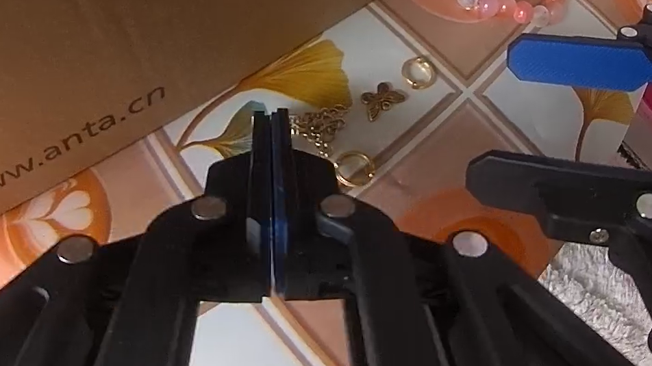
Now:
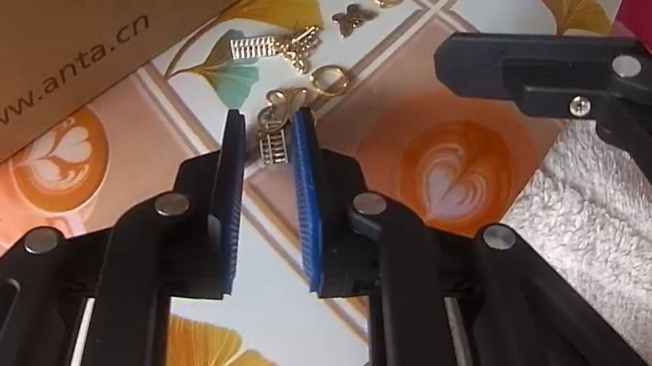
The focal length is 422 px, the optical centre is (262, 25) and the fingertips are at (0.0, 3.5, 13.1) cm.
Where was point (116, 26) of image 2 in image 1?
[128, 97]
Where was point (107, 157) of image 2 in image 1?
[109, 226]
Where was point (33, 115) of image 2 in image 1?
[32, 178]
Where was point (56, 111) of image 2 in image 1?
[57, 173]
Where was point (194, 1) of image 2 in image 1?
[214, 72]
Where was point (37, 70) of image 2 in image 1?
[38, 139]
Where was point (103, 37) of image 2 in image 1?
[114, 108]
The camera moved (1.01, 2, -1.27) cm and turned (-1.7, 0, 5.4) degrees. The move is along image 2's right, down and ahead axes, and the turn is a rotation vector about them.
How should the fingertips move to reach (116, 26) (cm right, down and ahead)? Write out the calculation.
In image 1: (128, 97)
Lens distortion: small
Without the rotation = (128, 97) rotated by (1.7, 0, -5.4) degrees = (135, 96)
Disparity in y = 96 - 26 = 70 px
Pixels from centre = 96 - 25 = 71 px
Depth = (focal length * move down - pixels from centre * move ahead) / disparity = (422 * 2 - 71 * (-1.27)) / 70 = (844 - (-90.17)) / 70 = 934.17 / 70 = 13.3 cm
Right of the camera ~ -4.8 cm
Down from the camera ~ 0.0 cm
From the fingertips = (right, down, depth) - fingertips = (-4.8, 0.0, 13.3) - (0.0, 3.5, 13.1) = (-4.8, -3.5, 0.2) cm
Between the fingers? no
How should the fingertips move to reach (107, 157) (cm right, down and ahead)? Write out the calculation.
In image 1: (109, 226)
Lens distortion: too large to triangulate
Depth by eye ~ 12.8 cm
Right of the camera ~ -5.1 cm
Down from the camera ~ 4.4 cm
From the fingertips = (right, down, depth) - fingertips = (-5.1, 4.4, 12.8) - (0.0, 3.5, 13.1) = (-5.1, 0.9, -0.3) cm
Between the fingers? no
